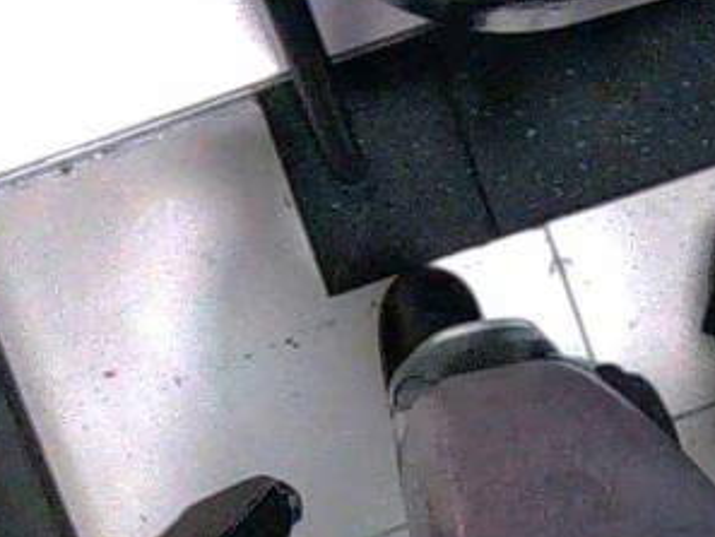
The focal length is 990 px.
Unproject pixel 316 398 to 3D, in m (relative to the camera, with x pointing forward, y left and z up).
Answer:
(0.629, 0.025, -0.083)

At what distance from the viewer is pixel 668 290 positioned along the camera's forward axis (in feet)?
2.01

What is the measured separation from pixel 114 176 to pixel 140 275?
0.202 ft

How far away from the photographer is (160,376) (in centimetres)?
63.6

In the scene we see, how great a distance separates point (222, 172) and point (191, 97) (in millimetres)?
70

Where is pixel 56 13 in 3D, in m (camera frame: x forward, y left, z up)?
(0.587, 0.160, 0.136)

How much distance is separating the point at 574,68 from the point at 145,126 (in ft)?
0.83

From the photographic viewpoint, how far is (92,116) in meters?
0.58

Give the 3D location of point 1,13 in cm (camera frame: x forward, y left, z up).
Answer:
(59.1, 18.9, 13.6)

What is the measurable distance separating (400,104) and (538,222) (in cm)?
10.9

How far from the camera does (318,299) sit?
0.63 metres

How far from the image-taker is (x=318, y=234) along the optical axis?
61.9 cm

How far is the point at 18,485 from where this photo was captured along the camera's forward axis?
22.96 inches

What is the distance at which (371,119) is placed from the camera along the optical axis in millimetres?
617

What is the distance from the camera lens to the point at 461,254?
0.62 m

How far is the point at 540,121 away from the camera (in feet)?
2.00

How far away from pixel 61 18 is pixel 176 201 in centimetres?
11.8

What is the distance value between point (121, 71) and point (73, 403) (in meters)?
0.20
